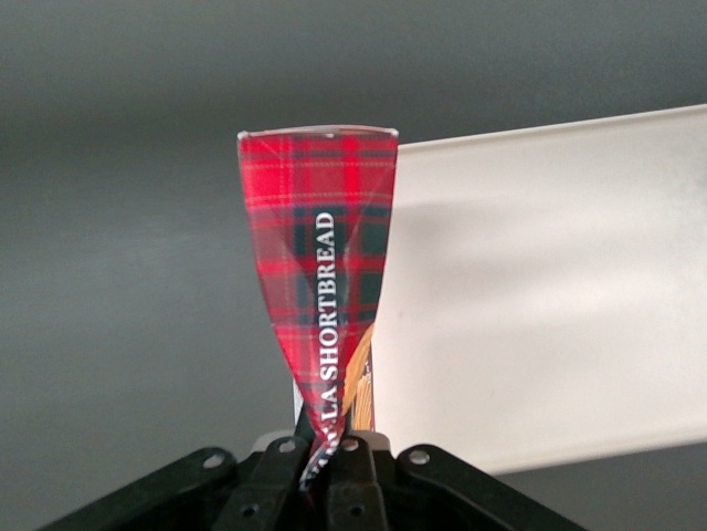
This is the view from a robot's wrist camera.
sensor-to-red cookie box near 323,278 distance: 11 centimeters
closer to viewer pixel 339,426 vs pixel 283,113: pixel 339,426
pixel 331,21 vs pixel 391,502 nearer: pixel 391,502
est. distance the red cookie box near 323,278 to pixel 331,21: 28 centimeters
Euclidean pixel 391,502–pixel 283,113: 29 centimeters
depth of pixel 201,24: 32 centimeters
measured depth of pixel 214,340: 34 centimeters
